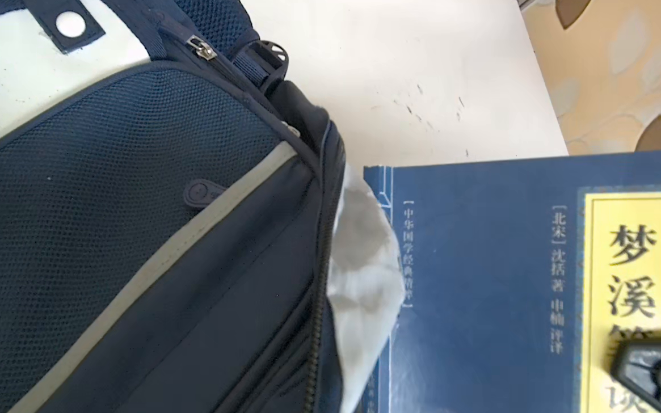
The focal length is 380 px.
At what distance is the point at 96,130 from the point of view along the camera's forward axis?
17.7 cm

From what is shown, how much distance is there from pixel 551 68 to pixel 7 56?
76.0 centimetres

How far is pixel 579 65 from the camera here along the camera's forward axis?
2.207ft

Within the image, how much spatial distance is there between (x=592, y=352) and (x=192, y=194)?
20.2 centimetres

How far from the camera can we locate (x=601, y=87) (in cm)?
65.0

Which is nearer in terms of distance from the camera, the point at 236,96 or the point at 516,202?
the point at 516,202

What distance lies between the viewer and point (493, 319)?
19.3 centimetres

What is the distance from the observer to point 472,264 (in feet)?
0.643

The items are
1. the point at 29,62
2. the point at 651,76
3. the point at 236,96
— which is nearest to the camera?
the point at 29,62

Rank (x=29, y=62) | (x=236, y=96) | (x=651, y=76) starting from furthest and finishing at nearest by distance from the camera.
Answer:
(x=651, y=76), (x=236, y=96), (x=29, y=62)

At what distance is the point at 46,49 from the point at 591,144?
28.79 inches

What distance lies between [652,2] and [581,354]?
2.060ft

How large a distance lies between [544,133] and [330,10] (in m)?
0.370

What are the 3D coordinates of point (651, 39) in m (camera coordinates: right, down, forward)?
(0.447, -0.218, 0.605)

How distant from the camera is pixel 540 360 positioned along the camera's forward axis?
0.612ft

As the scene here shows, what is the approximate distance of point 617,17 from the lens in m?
0.634

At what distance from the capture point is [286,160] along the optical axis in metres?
0.224

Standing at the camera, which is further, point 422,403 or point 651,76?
point 651,76

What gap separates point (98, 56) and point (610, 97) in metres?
0.711

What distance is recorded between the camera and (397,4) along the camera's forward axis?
1.608ft

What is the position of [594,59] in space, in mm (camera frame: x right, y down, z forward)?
(405, -211, 656)

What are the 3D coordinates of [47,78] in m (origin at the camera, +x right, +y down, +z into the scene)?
(-0.141, -0.060, 0.178)

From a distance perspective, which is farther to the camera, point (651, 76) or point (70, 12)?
point (651, 76)
